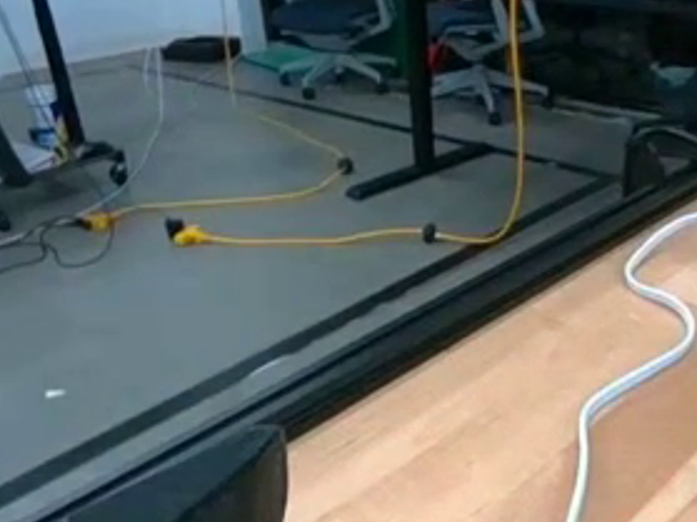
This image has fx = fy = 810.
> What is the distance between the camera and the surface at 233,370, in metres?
The depth is 1.944m.
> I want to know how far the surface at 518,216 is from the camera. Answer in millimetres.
Around 2687mm.
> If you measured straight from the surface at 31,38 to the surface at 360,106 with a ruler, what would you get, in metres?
~1.538m
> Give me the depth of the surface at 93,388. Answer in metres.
Approximately 1.935m.
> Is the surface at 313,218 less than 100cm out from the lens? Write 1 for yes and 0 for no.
0
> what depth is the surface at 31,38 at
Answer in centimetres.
I'd estimate 412.2cm.
